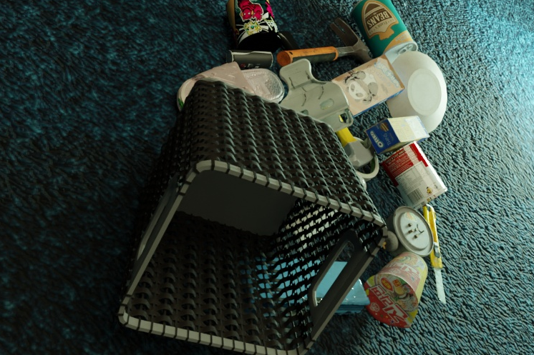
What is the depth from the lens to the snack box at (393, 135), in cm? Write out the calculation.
Opposite edges: (367, 140), (421, 120)
Real span across the view ≈ 11.5 cm
Span in pixels = √((421 − 367)² + (140 − 120)²) = 58 px
Focal length ≈ 660 px
Depth = focal length × real span / span in pixels = 660 × 11.5 / 58 = 130.9 cm
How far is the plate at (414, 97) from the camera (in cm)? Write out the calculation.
Opposite edges: (427, 55), (427, 132)
Real span across the view ≈ 17.0 cm
Span in pixels = 132 − 55 = 77 px
Depth = focal length × real span / span in pixels = 660 × 17.0 / 77 = 145.7 cm
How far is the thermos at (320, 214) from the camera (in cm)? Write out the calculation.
Opposite edges: (263, 215), (377, 215)
Real span across the view ≈ 19.5 cm
Span in pixels = 377 − 263 = 114 px
Depth = focal length × real span / span in pixels = 660 × 19.5 / 114 = 112.9 cm
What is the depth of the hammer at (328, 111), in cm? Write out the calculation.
Opposite edges: (292, 61), (365, 178)
Real span across the view ≈ 26.8 cm
Span in pixels = √((365 − 292)² + (178 − 61)²) = 138 px
Depth = focal length × real span / span in pixels = 660 × 26.8 / 138 = 128.2 cm
